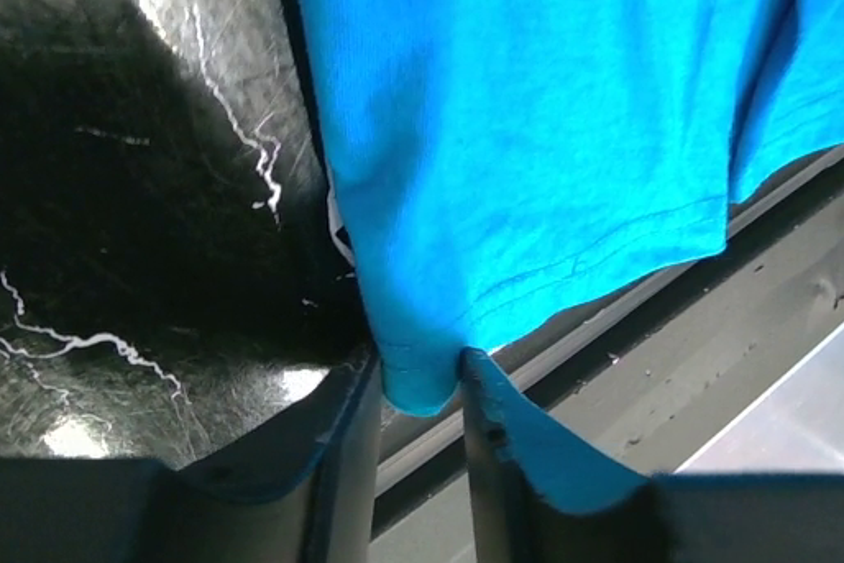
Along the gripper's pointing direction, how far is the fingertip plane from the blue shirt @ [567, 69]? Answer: Approximately 40 mm
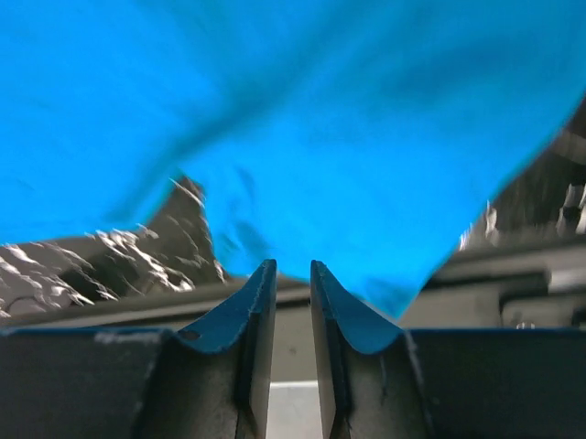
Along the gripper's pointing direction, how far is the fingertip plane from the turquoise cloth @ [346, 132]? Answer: Approximately 81 mm
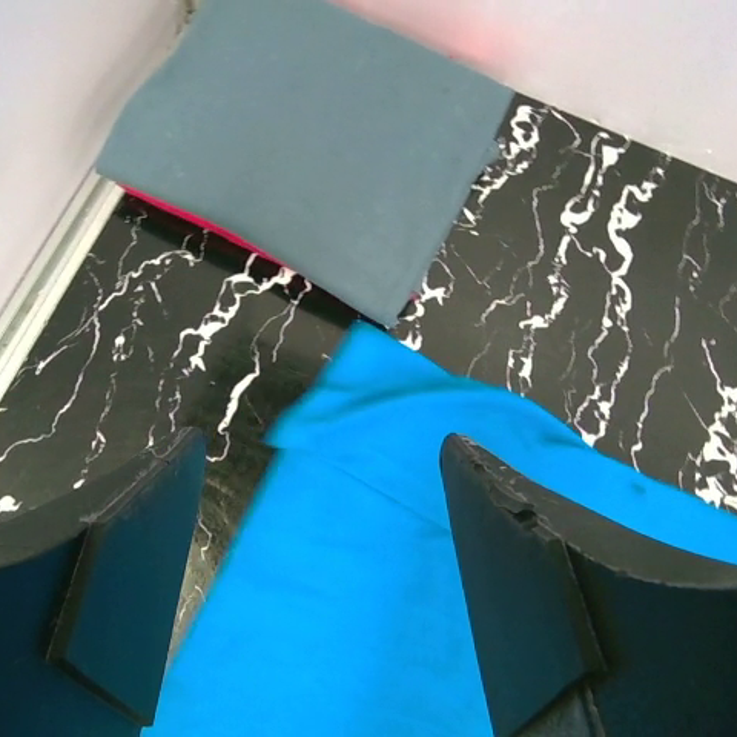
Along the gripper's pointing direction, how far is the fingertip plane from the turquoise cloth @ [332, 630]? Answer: Approximately 42 mm
